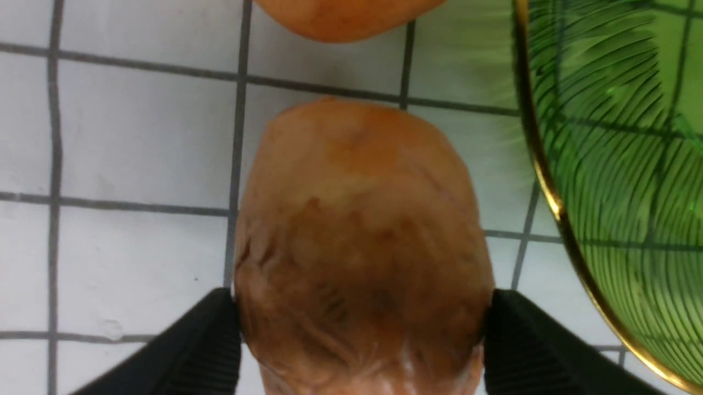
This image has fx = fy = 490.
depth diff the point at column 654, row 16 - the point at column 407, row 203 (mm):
65
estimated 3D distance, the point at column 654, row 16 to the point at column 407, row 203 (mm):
125
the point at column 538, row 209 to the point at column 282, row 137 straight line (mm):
98
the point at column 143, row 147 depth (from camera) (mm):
141
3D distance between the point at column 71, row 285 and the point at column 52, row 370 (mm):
27
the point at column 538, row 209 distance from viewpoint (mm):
167
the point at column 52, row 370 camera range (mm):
146
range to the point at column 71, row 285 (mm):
143
